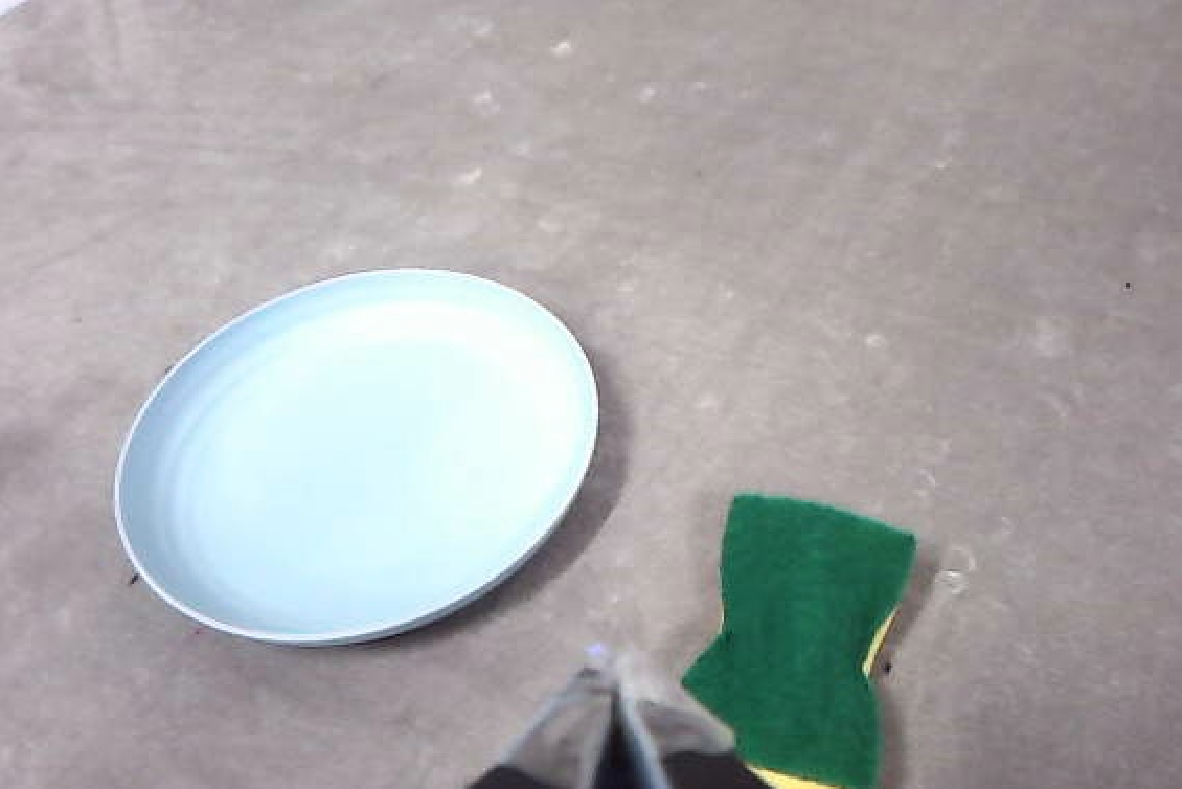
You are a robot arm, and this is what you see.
deeper of the sponge at (810, 641) and the plate at (358, 451) ... the plate
the plate at (358, 451) measured width ... 8 inches
